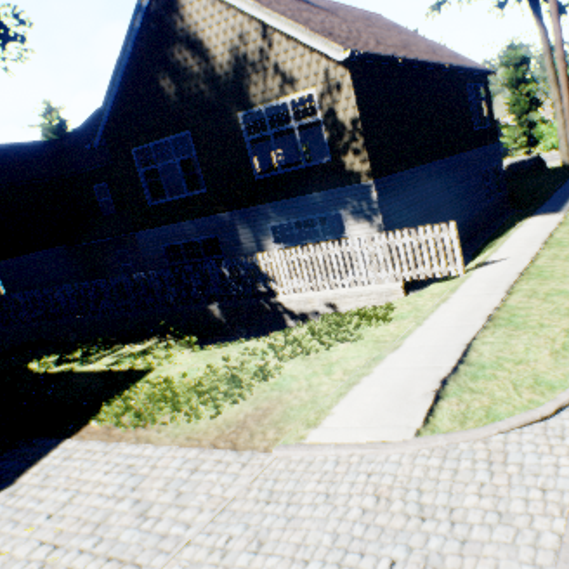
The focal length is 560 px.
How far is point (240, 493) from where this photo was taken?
5.95 meters

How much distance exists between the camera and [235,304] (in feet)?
53.9

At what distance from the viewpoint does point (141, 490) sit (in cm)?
670

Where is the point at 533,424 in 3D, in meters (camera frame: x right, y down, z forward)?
(2.60, 1.45, 5.50)

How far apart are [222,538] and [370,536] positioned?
147 cm

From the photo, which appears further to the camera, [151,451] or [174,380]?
[174,380]

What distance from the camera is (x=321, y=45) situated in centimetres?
1489

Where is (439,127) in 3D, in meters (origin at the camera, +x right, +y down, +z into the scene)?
(5.94, -5.97, 20.47)

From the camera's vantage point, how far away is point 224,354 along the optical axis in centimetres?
1150

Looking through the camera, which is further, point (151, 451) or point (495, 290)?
point (495, 290)

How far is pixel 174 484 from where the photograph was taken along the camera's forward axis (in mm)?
6582

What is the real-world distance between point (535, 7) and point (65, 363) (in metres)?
32.2

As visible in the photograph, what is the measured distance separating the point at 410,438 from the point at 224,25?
48.7ft

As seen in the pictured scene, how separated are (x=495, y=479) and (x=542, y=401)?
4.66 feet

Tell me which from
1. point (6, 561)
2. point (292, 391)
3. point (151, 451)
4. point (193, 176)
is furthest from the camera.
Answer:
point (193, 176)

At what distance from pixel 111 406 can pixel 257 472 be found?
4.59 meters

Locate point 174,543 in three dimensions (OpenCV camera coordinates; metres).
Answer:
(-1.01, 2.45, 5.42)

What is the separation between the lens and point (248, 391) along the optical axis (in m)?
8.83

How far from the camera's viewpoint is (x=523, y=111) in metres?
49.7

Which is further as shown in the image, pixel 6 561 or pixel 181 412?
pixel 181 412

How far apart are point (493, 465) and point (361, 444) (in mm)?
1503

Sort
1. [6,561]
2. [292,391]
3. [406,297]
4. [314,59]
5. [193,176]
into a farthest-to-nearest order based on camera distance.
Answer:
[193,176]
[314,59]
[406,297]
[292,391]
[6,561]

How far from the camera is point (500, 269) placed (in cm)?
1176
